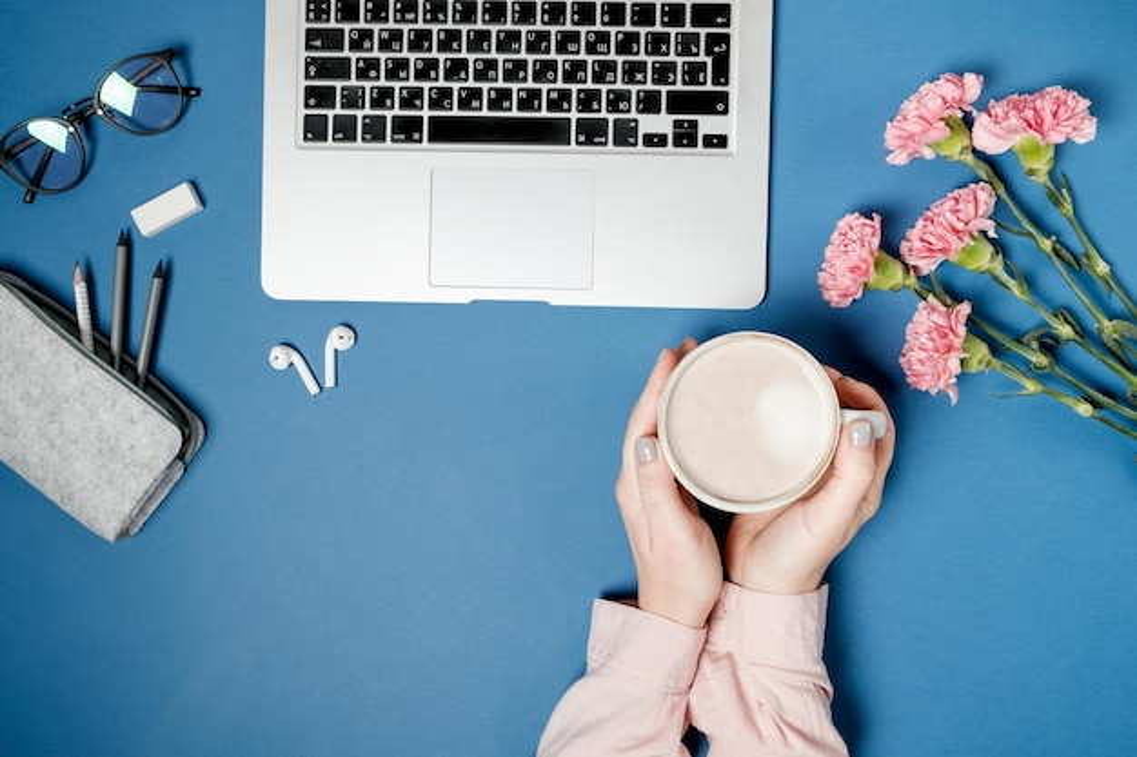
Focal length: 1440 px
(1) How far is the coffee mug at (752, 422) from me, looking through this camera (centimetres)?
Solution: 78.7 centimetres.
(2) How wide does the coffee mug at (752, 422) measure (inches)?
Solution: 4.8 inches.
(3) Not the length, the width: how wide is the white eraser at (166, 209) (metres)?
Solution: 0.021 metres.
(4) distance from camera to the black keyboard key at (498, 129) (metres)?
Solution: 0.890 metres.
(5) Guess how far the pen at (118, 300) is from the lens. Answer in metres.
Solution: 0.918 metres.
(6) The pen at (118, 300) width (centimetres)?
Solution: 0.8 centimetres.
